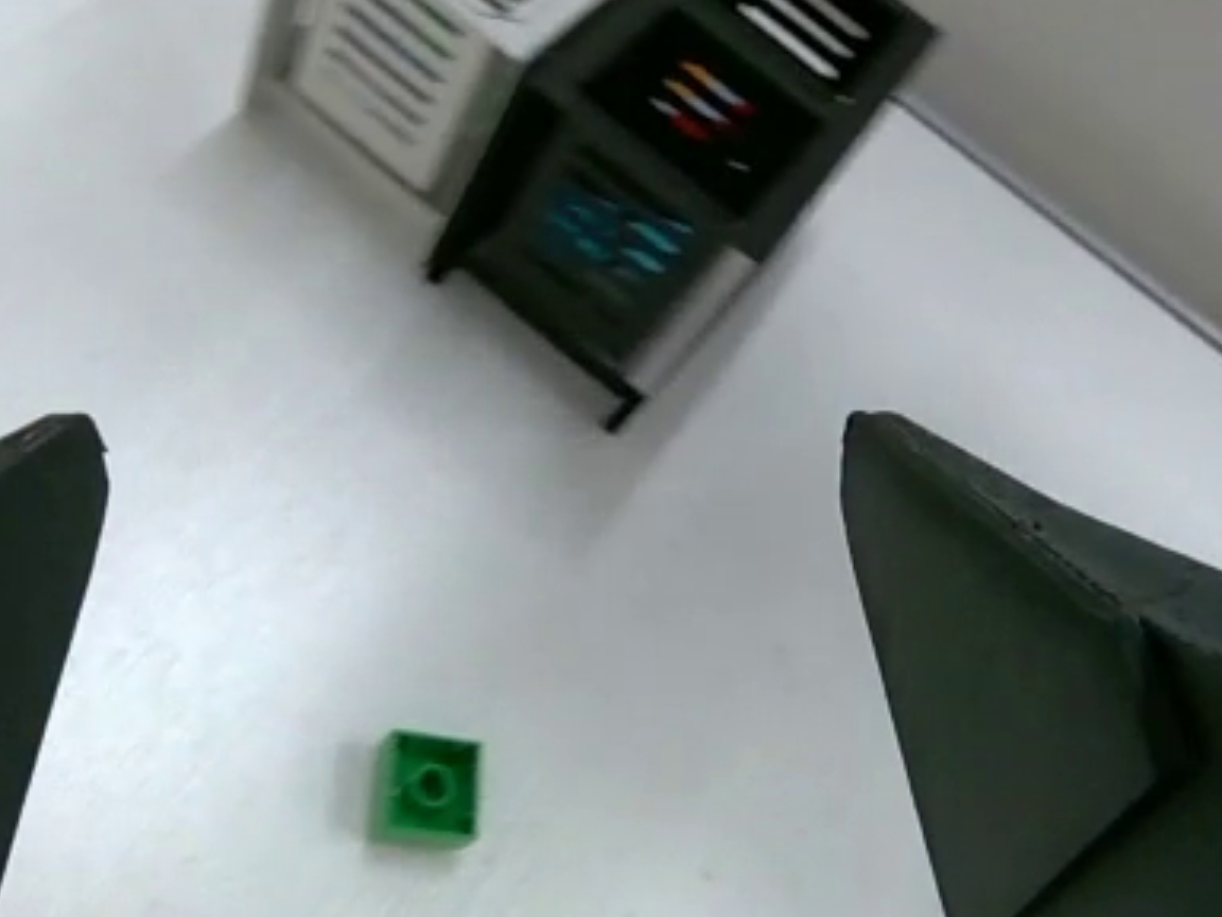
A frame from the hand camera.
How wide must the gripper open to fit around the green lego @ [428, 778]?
0.035 m or so.
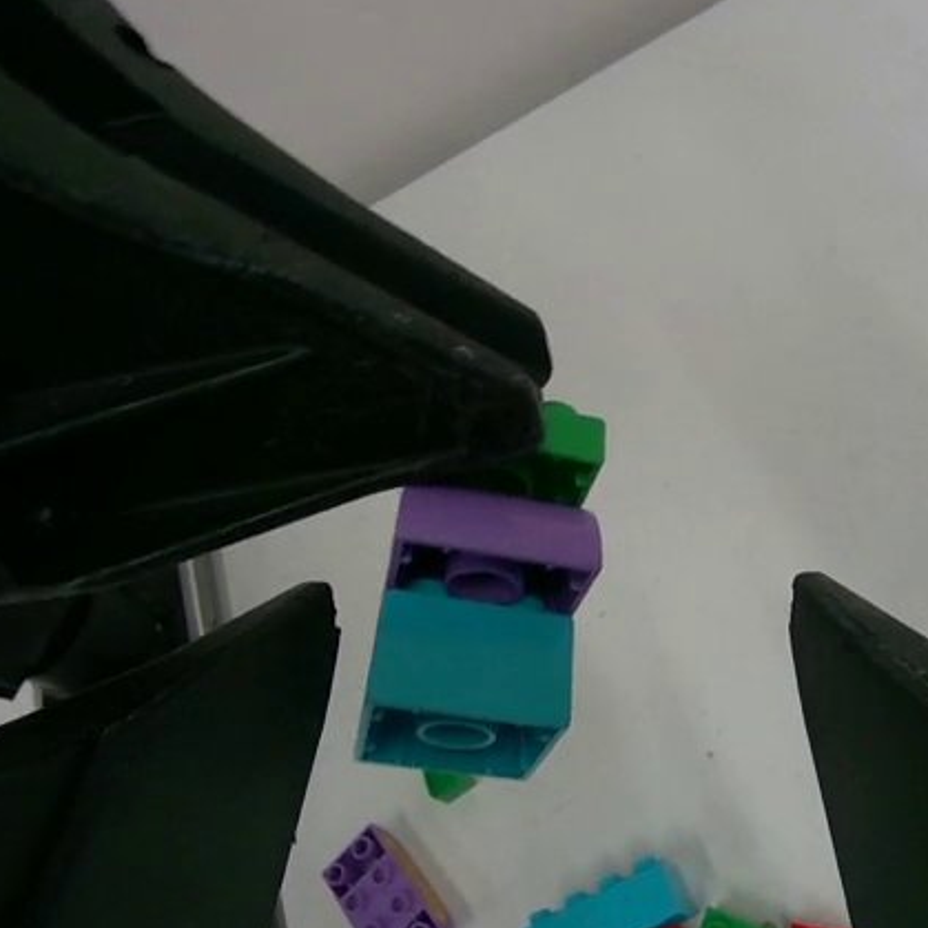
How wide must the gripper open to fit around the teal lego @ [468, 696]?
0.031 m or so.
